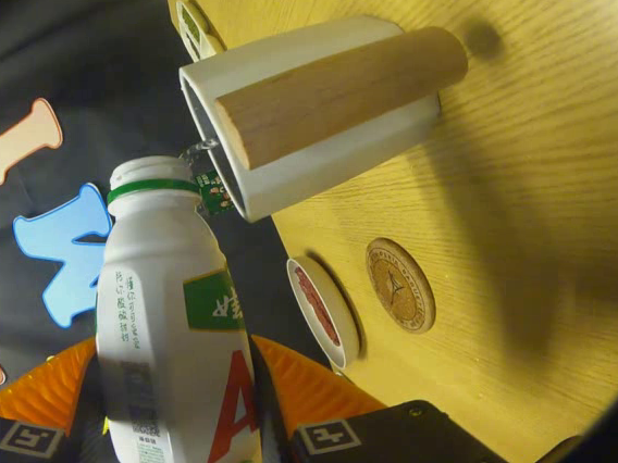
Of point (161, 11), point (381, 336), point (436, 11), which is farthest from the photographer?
point (161, 11)

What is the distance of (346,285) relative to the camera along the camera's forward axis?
39.2 cm

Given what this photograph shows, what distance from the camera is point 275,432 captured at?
3.24 inches

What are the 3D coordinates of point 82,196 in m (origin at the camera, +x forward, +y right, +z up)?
(0.698, -0.517, 0.089)

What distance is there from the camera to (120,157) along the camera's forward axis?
2.329ft

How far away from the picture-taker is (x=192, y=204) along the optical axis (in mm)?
121

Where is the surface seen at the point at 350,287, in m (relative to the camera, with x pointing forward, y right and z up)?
(0.381, 0.047, -0.068)

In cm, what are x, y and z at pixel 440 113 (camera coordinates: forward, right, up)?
(14.2, 6.1, 5.5)

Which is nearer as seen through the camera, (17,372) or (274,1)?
(274,1)

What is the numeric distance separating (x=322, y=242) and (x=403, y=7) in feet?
1.034

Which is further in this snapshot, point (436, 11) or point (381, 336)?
point (381, 336)

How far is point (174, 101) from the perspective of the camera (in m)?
0.719

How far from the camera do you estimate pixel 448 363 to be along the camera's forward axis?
0.754 ft

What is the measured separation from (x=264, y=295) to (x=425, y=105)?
68.3 centimetres

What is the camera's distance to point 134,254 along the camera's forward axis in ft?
0.333

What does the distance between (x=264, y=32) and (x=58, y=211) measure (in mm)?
726

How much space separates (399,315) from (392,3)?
249 millimetres

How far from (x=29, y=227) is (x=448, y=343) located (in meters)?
0.898

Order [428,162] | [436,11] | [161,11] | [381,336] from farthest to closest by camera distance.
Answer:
[161,11], [381,336], [428,162], [436,11]

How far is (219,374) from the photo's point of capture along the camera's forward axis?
0.102 meters

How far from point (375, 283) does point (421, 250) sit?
9.4 cm

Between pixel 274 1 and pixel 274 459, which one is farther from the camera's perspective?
pixel 274 1

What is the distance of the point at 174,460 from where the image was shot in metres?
0.088
